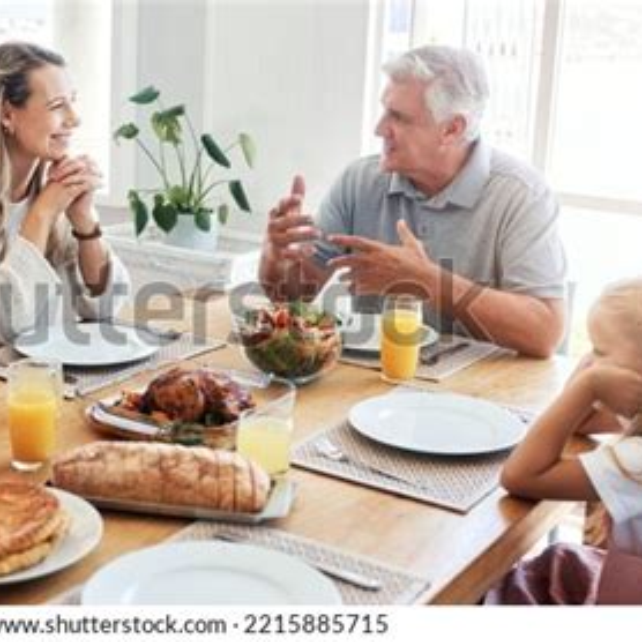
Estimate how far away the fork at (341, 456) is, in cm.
142.6
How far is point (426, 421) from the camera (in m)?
1.54
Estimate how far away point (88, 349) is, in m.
1.88
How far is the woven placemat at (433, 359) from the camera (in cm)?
191.5
